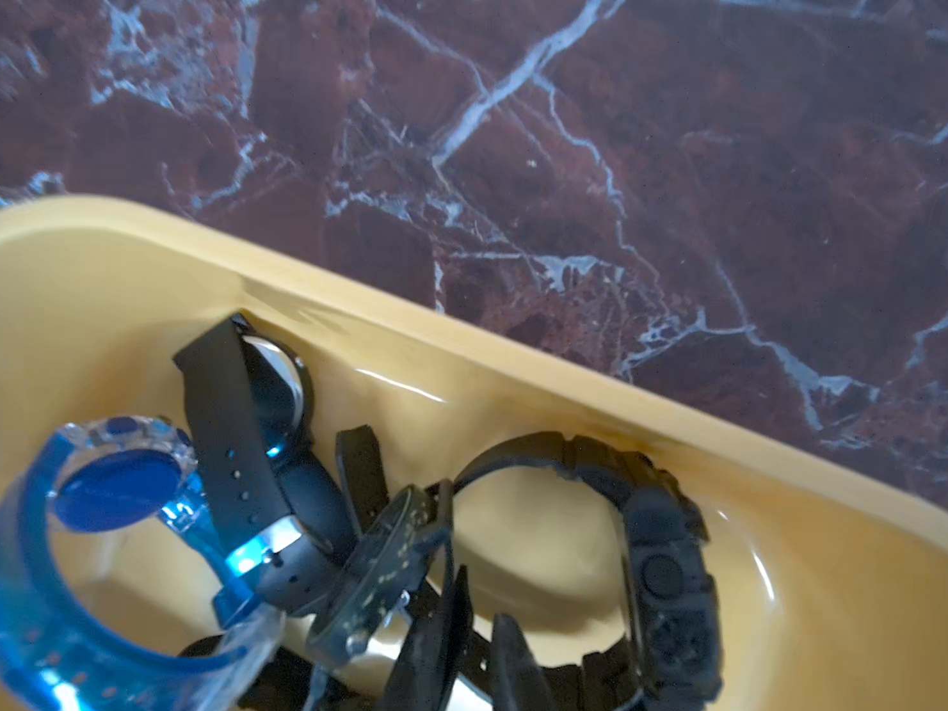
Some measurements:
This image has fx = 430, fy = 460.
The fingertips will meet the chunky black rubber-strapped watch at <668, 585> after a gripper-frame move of 4 cm to the right, 1 cm up and 0 cm forward.
